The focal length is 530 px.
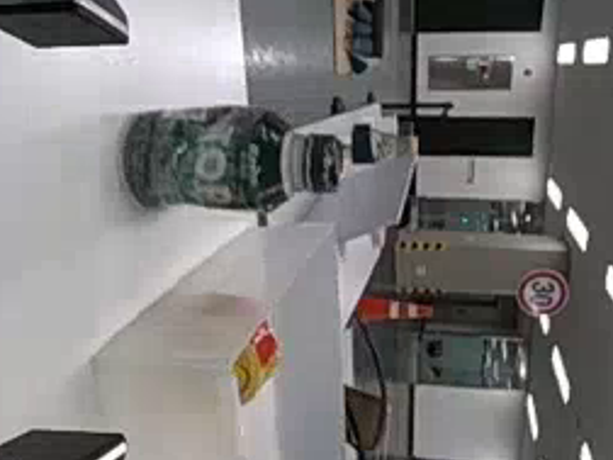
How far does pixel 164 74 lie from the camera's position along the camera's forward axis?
0.393 m

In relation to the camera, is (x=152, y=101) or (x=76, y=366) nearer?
(x=76, y=366)

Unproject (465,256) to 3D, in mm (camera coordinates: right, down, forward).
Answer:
(2339, 391, 7492)

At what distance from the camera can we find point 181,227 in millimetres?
424

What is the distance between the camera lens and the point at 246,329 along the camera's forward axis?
1.083 ft

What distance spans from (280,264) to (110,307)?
13.7 cm

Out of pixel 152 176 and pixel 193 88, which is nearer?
pixel 152 176

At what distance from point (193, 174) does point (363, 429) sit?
1.825m

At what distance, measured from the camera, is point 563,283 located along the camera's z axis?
14.602 feet

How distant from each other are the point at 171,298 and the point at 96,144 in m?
0.122

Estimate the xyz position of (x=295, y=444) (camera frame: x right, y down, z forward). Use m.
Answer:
(-0.012, 0.254, 0.626)

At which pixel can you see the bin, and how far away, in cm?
(169, 376), 31.4 cm

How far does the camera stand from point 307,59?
3.528 m

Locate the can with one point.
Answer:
(259, 361)

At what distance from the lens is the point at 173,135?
34.2 centimetres

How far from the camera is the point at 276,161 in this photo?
325 mm

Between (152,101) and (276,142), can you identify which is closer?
(276,142)

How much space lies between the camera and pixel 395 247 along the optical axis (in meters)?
7.770

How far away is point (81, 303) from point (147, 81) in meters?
0.154
